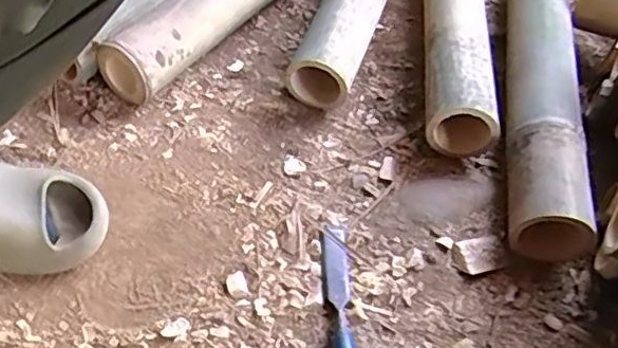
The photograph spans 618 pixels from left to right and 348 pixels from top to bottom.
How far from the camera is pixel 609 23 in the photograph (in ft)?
2.850

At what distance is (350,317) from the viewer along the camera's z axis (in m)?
0.589

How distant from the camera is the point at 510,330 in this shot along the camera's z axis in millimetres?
616

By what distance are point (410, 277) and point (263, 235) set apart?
0.148m

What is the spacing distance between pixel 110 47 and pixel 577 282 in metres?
0.544

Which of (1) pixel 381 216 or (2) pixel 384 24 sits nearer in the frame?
(1) pixel 381 216

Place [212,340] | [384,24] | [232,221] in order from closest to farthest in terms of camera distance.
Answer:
[212,340] < [232,221] < [384,24]

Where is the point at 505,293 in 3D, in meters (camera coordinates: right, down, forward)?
(0.189, 0.116, 0.635)

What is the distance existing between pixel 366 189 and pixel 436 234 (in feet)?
0.295

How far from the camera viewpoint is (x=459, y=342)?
59.6 cm

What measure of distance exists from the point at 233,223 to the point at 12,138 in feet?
0.881

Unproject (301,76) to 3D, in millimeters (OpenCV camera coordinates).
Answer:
(-10, -119, 780)

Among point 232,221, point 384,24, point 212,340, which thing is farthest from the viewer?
point 384,24

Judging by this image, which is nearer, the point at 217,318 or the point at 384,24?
the point at 217,318

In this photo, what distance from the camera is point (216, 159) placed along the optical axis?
696 mm

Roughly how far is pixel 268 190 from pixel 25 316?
10.36 inches

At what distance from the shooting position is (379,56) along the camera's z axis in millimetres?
854

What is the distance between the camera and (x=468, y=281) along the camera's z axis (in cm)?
63.8

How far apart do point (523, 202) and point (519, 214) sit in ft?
0.045

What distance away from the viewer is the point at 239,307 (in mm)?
583

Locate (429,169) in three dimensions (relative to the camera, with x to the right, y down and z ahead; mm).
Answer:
(133, -5, 725)

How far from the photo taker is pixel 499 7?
37.06 inches
